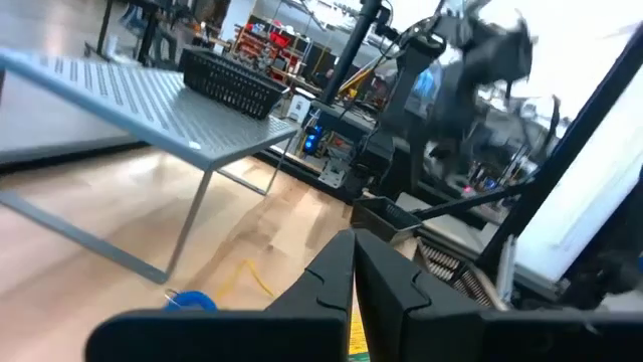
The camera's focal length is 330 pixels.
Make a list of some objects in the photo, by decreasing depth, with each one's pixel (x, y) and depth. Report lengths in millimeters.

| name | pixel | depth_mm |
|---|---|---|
| black plastic basket | [381, 216] | 765 |
| black plastic basket | [461, 276] | 594 |
| black plastic basket | [228, 82] | 470 |
| gray metal rack | [156, 107] | 328 |
| blue tape roll | [186, 299] | 297 |

